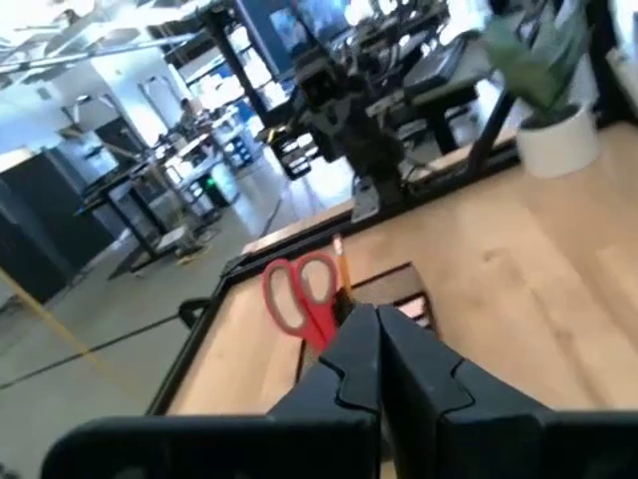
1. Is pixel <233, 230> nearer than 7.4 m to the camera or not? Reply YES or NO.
YES
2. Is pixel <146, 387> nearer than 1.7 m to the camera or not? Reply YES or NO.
NO
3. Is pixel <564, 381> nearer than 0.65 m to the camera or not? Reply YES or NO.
YES
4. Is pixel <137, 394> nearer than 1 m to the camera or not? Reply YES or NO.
NO
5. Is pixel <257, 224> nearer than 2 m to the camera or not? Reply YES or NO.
NO
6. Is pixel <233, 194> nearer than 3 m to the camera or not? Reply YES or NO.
NO
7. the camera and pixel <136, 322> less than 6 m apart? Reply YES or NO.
YES
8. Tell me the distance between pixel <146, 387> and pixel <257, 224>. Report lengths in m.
1.9 m
